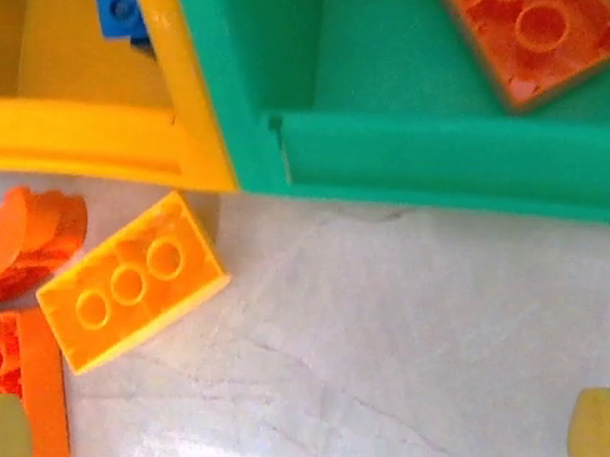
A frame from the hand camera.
**Question:** Please report the distance between the lens and the spot at pixel (441,191).
[A] 3.1 inches [B] 5.6 inches
**Answer:** B

**Question:** Between the green container at (473,157) and the spot at pixel (496,252), which is further from where the shot was taken?
[A] the green container at (473,157) [B] the spot at pixel (496,252)
**Answer:** B

**Question:** Give me the depth of the spot at pixel (532,167).
[A] 7.9 inches [B] 5.2 inches
**Answer:** B

**Question:** Tell me how far into the scene the spot at pixel (95,448) sits, measured from the camera.
[A] 3.9 inches [B] 18.3 inches [C] 8.4 inches
**Answer:** C

**Question:** Is the spot at pixel (544,67) at a shallower depth than the spot at pixel (148,366)?
[A] No [B] Yes
**Answer:** B

**Question:** What is the distance between the camera and the spot at pixel (48,53)?
[A] 4.3 inches [B] 16.9 inches [C] 8.5 inches
**Answer:** C

